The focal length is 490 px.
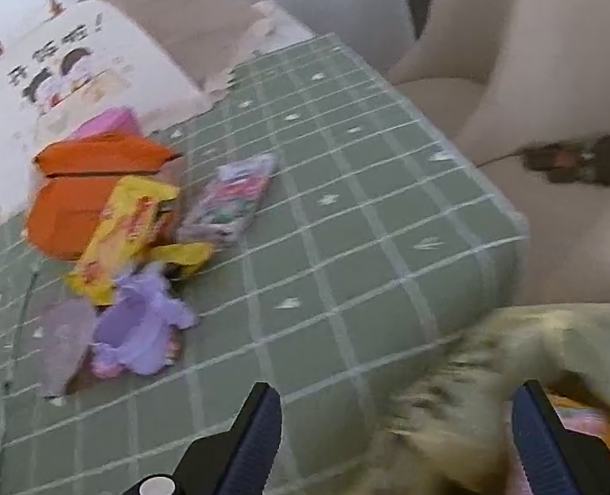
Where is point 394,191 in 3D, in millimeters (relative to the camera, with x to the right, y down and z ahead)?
(69, -44, 374)

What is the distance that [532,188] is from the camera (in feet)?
2.708

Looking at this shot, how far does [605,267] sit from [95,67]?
706 millimetres

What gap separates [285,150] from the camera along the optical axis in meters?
0.484

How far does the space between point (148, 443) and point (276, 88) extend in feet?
1.611

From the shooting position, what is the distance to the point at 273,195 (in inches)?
16.84

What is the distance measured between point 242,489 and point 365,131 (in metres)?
0.410

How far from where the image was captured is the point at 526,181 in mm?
843

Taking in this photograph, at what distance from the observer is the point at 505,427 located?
169 millimetres

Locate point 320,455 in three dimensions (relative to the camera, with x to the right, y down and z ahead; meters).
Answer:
(0.005, 0.108, 0.240)

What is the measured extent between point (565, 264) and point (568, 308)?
0.063 metres

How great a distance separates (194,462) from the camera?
86 mm

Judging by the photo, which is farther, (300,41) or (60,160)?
(300,41)

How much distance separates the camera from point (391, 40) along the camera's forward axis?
223.5cm

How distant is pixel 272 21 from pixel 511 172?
561 millimetres

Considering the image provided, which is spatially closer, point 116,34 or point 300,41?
point 116,34

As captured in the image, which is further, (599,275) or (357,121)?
(357,121)

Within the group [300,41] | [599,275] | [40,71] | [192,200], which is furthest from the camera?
[300,41]

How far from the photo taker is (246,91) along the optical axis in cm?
66.3

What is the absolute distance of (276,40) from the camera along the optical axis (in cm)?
83.2

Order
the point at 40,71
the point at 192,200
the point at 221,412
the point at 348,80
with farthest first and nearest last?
the point at 40,71 → the point at 348,80 → the point at 192,200 → the point at 221,412

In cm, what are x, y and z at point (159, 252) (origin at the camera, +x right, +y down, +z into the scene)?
(-11.9, 0.3, 38.9)

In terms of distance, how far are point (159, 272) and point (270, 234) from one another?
10.4 centimetres
